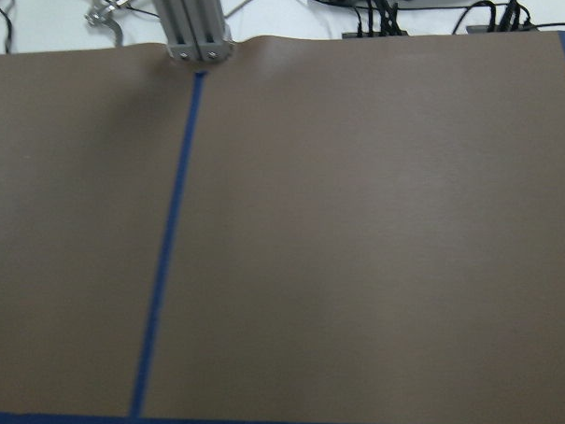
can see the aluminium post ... yes
